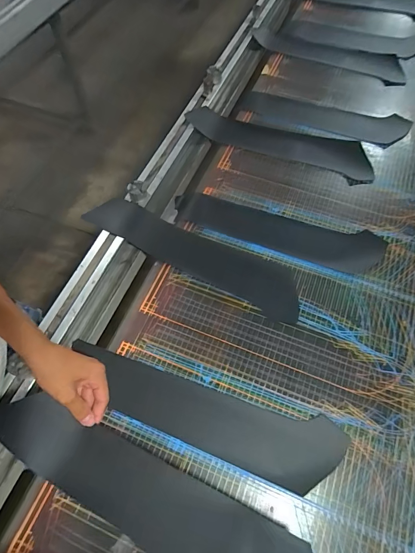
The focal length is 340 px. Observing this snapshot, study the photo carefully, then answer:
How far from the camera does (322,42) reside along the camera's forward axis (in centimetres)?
111.2

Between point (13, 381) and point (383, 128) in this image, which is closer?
point (13, 381)

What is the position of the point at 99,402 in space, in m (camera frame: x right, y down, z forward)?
(-0.153, 0.177, 0.476)

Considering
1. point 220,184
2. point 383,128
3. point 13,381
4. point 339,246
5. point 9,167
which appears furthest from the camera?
point 9,167

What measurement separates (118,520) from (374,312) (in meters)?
0.528

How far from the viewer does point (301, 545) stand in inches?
15.45

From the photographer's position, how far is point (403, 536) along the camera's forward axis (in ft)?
1.518

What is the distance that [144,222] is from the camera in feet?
2.283

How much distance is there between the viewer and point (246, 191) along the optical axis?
0.761m

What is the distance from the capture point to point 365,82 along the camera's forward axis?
104.6 centimetres

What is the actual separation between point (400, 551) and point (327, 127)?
88.1 centimetres

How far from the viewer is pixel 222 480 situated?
0.495m

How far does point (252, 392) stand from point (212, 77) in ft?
2.526

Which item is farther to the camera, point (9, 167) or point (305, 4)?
point (9, 167)

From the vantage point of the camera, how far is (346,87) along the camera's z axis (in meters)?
1.030

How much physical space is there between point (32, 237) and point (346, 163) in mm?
1426

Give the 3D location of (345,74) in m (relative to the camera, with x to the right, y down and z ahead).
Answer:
(0.433, -0.632, 1.056)

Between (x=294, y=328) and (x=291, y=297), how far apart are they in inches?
2.22

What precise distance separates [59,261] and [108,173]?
534 millimetres

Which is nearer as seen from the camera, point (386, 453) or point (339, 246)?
point (386, 453)

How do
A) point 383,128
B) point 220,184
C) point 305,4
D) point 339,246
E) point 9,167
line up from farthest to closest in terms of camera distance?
point 9,167 → point 305,4 → point 383,128 → point 220,184 → point 339,246

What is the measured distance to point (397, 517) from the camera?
474 mm

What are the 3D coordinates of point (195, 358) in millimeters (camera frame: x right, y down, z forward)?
(-21, 145, 590)
